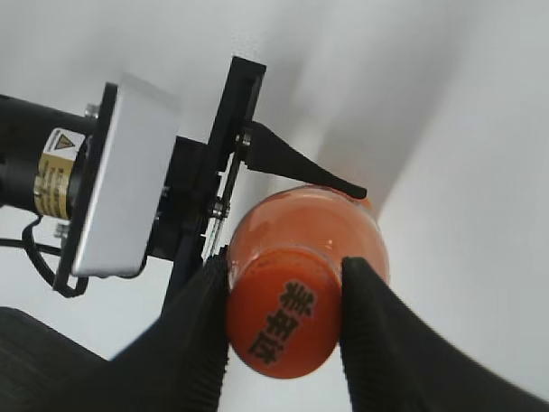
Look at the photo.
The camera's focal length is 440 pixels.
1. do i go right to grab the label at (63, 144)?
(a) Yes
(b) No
b
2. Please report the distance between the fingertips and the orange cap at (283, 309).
1.7 centimetres.
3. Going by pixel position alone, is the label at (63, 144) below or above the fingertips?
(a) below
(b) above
b
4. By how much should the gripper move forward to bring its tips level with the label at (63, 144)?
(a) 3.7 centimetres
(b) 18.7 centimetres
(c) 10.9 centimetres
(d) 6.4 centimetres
c
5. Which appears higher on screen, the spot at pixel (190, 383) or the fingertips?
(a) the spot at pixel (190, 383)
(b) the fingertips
b
